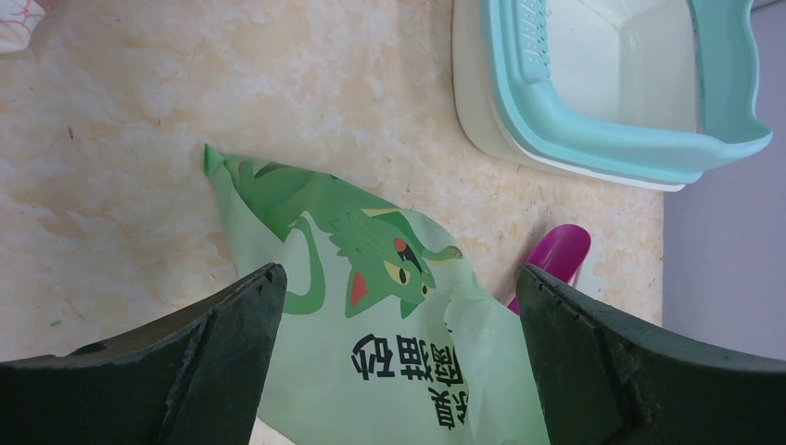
**What distance separates the purple plastic scoop from the camera? [mm]**
518 mm

**Please estimate the fingertips' distance from the pale green printed plastic bag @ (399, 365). [mm]**
106 mm

**The purple plastic scoop, left or right of the fingertips, and how much? [mm]**
206 mm right

